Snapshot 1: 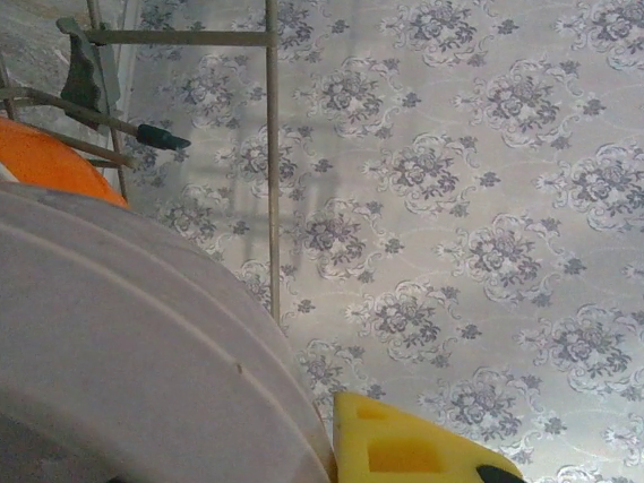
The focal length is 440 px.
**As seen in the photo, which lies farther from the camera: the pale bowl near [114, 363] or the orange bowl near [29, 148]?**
The orange bowl

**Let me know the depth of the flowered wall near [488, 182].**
33.7 cm

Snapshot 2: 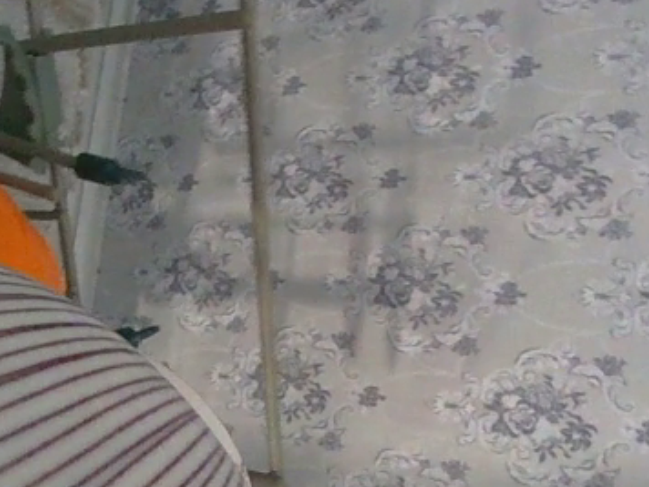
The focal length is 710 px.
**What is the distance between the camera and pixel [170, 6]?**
47.0 cm

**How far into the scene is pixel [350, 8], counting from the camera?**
41.9 cm

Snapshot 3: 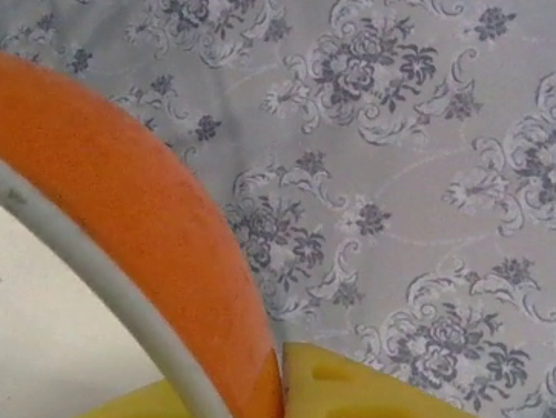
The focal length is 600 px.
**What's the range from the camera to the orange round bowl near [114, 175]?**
6.7 cm

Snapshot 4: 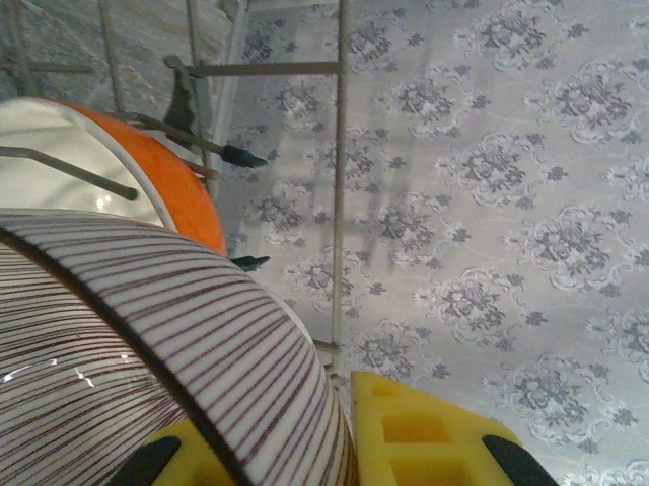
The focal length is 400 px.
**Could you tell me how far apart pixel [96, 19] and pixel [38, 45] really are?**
4.2 cm

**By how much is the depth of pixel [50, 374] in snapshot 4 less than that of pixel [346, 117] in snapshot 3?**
12.9 cm

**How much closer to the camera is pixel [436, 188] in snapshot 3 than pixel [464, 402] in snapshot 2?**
11.9 cm

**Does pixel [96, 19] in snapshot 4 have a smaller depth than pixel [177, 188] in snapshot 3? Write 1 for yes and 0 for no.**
0

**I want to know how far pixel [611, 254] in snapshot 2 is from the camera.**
34.1 cm

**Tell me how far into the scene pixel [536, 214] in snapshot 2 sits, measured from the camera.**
35.7 cm

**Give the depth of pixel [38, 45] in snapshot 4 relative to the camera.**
20.5 cm

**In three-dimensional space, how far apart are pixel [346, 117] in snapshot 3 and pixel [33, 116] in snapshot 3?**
19.1 cm

